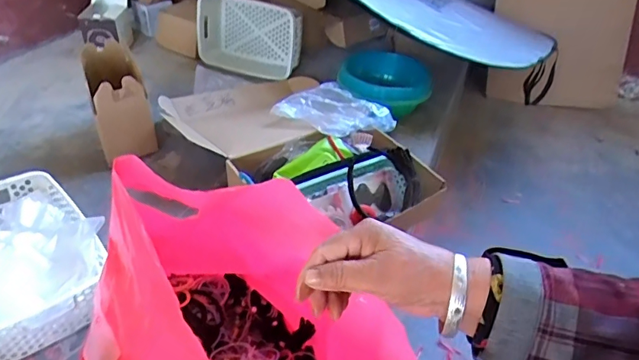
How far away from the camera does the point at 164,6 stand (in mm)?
1579

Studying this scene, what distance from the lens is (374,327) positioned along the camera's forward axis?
0.480 metres

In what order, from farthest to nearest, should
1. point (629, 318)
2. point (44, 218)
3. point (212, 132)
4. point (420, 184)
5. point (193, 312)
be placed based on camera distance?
point (212, 132) > point (420, 184) > point (44, 218) > point (193, 312) > point (629, 318)

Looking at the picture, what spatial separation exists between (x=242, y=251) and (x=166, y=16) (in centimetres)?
124.0

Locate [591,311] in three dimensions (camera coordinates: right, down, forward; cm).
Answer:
(19.0, 9.2, 33.0)

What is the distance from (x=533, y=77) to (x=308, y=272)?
109.9cm

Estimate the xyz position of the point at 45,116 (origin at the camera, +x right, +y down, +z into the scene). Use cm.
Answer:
(-67.2, -15.6, 115.7)

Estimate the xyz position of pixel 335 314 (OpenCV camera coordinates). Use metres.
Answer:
(0.013, 0.109, 0.380)

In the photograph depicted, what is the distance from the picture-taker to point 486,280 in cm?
34.2

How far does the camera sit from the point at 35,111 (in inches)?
45.89

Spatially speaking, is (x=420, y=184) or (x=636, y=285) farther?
(x=420, y=184)

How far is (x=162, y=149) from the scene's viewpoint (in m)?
1.116

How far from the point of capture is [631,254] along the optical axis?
1.158 metres

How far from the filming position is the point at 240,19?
151.7 centimetres

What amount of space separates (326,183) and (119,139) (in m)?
0.462

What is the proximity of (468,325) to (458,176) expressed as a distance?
104.1 centimetres

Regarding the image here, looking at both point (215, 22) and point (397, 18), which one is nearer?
point (397, 18)

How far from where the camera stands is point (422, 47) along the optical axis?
1273mm

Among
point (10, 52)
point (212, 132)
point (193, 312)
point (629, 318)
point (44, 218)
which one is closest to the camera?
point (629, 318)

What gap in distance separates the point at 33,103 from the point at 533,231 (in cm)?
134.0

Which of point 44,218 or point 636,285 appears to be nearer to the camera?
point 636,285

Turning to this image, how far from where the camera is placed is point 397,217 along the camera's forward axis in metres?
0.809

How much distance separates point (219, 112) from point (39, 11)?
0.808 meters
